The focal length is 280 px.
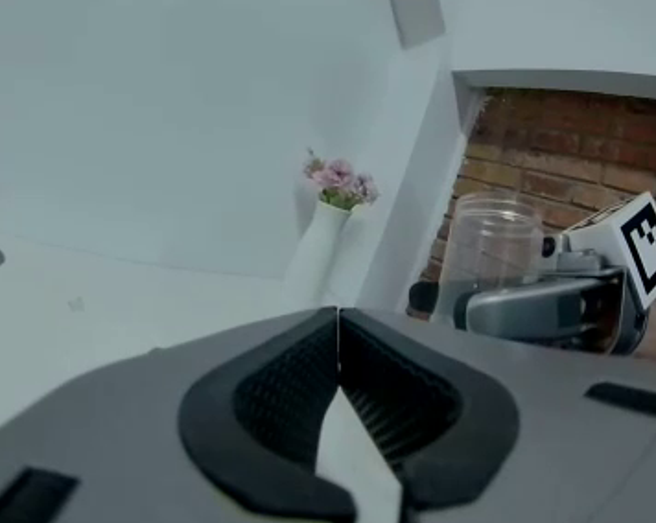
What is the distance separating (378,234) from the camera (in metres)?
0.641

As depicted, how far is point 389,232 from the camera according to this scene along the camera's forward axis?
647 millimetres

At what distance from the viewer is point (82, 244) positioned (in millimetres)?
435

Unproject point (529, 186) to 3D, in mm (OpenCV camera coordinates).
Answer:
(474, -150, 547)

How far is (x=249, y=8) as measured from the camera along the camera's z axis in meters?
0.375

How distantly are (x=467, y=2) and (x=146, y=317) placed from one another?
978 mm

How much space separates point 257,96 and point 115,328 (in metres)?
0.474

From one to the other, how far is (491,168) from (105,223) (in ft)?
2.840

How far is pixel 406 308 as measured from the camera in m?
0.814

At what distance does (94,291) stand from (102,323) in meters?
0.076

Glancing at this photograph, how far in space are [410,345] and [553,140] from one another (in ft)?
2.312

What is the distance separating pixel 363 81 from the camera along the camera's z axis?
581 mm

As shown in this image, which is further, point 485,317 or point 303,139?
point 303,139

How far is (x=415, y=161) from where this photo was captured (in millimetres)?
594

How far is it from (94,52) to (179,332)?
1.562 feet

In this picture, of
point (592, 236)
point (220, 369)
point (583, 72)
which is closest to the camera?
point (220, 369)

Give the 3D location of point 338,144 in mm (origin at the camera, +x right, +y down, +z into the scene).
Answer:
(24, -279, 625)

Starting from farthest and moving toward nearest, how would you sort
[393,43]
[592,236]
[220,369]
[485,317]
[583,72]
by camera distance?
[393,43]
[583,72]
[592,236]
[485,317]
[220,369]

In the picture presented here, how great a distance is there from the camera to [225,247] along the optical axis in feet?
1.972

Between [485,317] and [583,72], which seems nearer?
[485,317]

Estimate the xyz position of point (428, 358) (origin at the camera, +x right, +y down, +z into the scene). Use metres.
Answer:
(0.028, 0.029, 0.080)

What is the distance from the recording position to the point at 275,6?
0.395 meters
